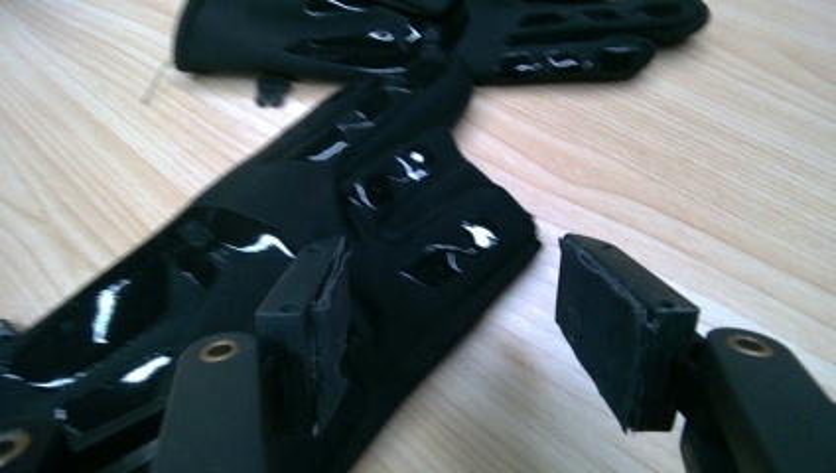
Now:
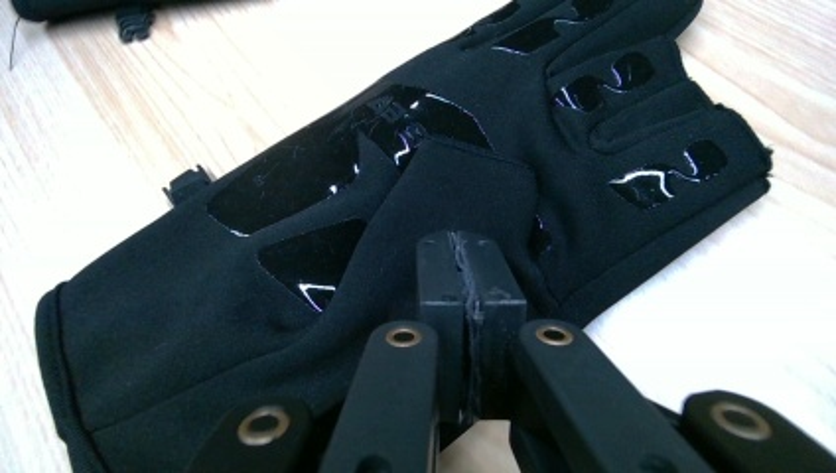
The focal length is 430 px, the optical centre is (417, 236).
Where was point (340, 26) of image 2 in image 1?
[158, 131]
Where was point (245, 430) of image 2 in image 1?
on the gripper
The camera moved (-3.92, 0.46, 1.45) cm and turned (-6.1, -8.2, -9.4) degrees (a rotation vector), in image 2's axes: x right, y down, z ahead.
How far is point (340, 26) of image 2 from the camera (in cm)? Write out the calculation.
Same point in image 1: (158, 131)
Lens distortion: small
Corrected for the turn = (158, 131) rotated by (6.1, 8.2, 9.4) degrees = (251, 55)
Shift in x = 251 - 340 = -89 px
Pixels from centre = 251 - 417 = -166 px
Depth = (focal length * move right - pixels from centre * move ahead) / shift = (430 * (-3.92) - (-166) * 1.45) / (-89) = (-1685.6 - (-240.7)) / (-89) = -1444.9 / (-89) = 16.2 cm
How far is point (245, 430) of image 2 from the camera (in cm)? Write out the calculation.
Same point in image 1: it moves with the camera, so can't triangulate
Depth ≈ 5.4 cm
